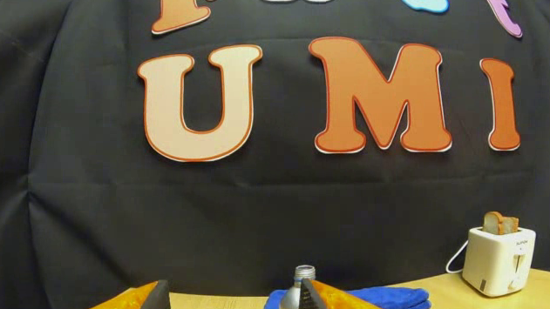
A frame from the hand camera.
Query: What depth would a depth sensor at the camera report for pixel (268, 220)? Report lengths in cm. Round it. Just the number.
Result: 59
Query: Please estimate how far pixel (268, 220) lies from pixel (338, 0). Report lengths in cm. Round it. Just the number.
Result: 70
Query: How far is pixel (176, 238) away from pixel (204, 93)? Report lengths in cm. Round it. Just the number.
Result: 39
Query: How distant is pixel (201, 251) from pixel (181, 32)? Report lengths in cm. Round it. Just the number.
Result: 66
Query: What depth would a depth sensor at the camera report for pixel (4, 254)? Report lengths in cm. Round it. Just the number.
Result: 36
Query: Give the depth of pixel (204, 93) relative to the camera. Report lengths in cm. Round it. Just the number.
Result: 62
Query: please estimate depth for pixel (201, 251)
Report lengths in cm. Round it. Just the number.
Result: 58
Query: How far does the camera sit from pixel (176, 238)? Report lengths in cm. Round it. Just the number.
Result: 58
